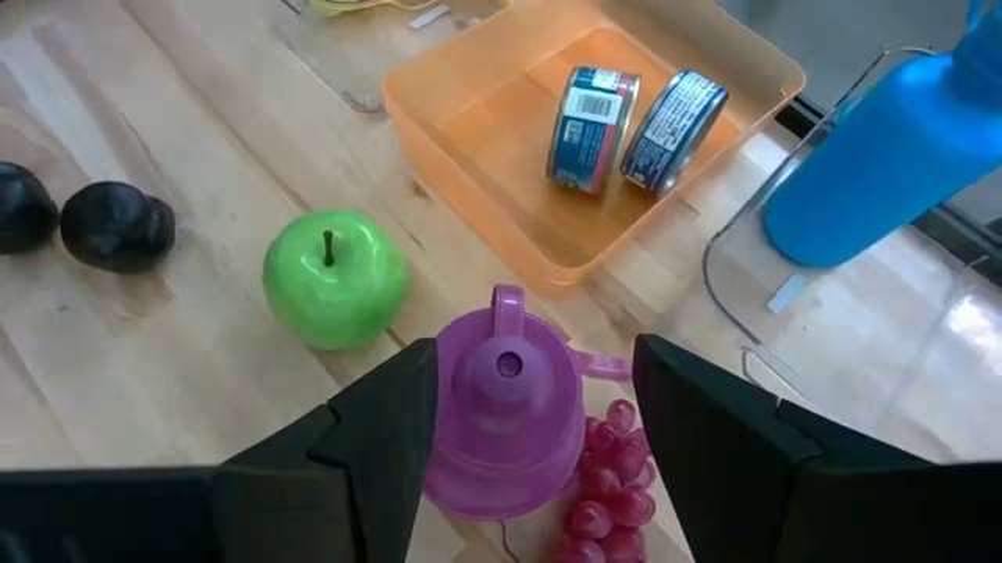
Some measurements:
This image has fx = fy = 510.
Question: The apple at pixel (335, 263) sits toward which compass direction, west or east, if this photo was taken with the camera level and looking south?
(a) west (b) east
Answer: b

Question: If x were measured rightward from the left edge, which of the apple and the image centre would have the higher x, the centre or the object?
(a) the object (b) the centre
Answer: b

